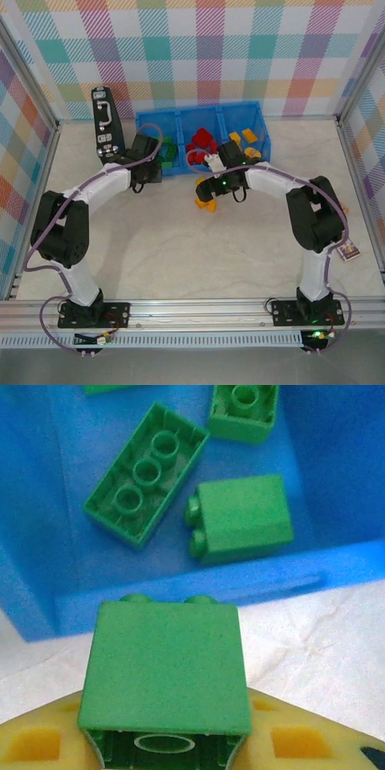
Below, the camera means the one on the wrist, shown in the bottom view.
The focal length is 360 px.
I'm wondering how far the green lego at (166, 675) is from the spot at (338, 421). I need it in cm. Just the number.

13.2

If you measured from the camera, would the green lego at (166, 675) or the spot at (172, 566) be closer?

green lego at (166, 675)

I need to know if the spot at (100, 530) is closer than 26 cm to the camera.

Yes.

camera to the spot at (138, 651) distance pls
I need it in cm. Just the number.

7.5

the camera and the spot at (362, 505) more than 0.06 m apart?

Yes.

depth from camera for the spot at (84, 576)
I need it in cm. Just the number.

18.1

